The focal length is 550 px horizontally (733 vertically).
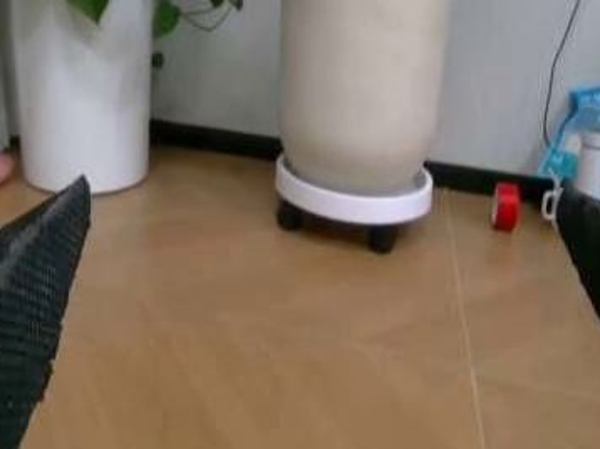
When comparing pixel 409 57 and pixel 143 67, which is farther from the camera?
pixel 143 67

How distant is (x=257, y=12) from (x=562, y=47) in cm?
90.5

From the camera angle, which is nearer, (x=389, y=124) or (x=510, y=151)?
(x=389, y=124)

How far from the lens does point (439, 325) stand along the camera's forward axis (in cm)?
104.9

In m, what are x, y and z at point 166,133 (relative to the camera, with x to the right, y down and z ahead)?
(-0.462, -0.238, 1.851)

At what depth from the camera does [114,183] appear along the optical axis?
1.434 metres

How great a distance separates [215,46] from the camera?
5.779 feet

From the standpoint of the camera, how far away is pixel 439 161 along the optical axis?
1.708 m

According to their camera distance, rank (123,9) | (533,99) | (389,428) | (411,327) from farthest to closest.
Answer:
(533,99) > (123,9) > (411,327) > (389,428)

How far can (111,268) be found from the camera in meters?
1.106

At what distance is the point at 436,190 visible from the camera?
169.0cm

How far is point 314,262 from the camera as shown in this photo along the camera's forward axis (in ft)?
4.010

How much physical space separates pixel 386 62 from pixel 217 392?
63.2 cm

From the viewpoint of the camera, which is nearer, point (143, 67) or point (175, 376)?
point (175, 376)

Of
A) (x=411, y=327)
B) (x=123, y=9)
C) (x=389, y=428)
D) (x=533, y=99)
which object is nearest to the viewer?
(x=389, y=428)

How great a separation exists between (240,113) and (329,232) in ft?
1.938

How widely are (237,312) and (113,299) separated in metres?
0.236

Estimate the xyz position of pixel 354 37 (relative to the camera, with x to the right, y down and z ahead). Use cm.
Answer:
(11.4, -29.5, 113.5)

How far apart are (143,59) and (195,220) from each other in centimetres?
37.2

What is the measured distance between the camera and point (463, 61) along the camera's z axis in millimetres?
1624

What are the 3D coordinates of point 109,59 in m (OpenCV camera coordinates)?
(-0.481, -0.313, 1.332)

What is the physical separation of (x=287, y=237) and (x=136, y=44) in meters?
0.553

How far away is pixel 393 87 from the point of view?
1165 millimetres
